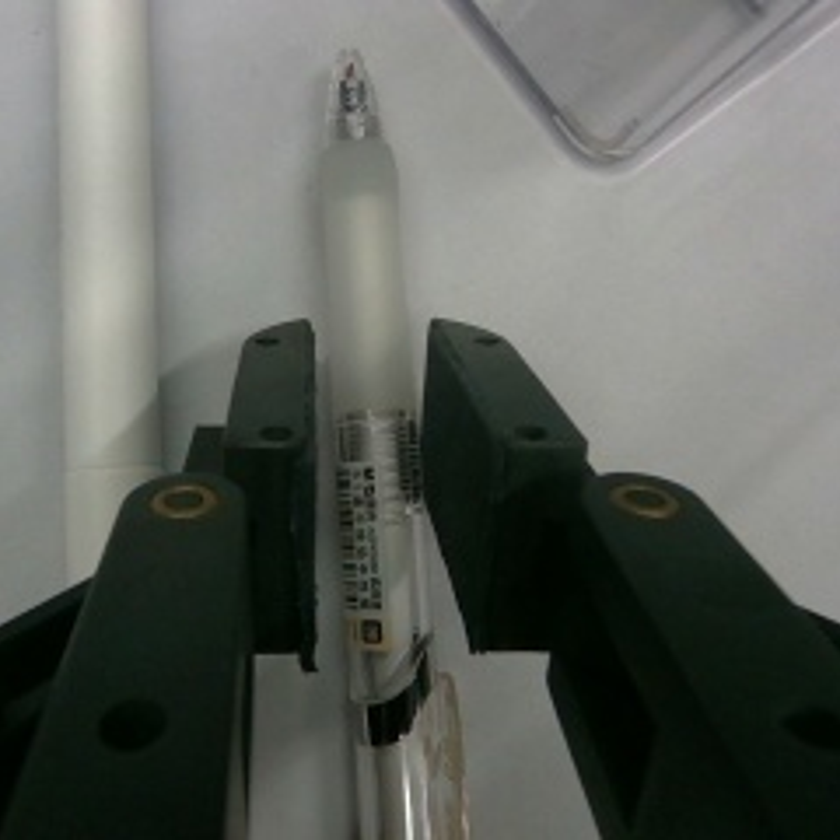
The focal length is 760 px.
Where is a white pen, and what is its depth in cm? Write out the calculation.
Location: (103, 225)
Edges: (59, 290), (154, 288)
Apparent size = sqrt((154 - 59)**2 + (290 - 288)**2) = 95 px
Actual size ~ 1.3 cm
Depth = focal length * actual size / apparent size = 760 * 1.3 / 95 = 10.4 cm
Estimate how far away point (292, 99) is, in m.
0.12
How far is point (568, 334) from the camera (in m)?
0.12
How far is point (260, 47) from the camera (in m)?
0.12
